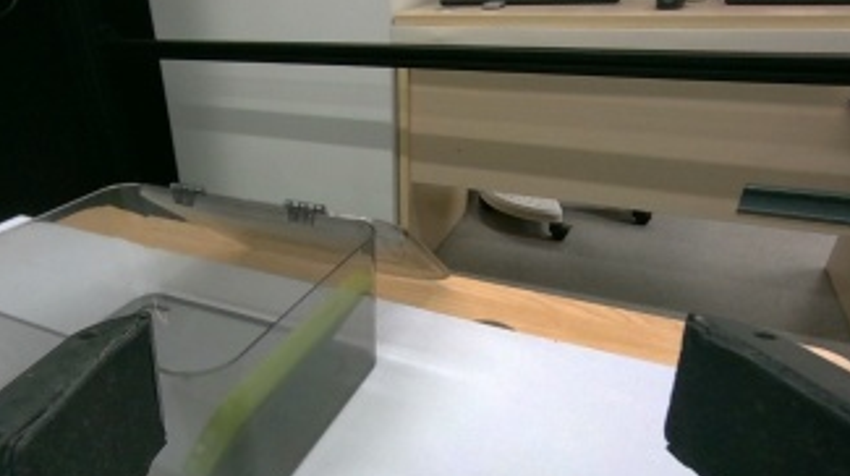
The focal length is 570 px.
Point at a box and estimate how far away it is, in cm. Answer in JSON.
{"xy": [249, 273], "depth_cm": 43.3}
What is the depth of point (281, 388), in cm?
27.7
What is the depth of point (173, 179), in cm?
163.1
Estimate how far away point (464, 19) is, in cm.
123.7
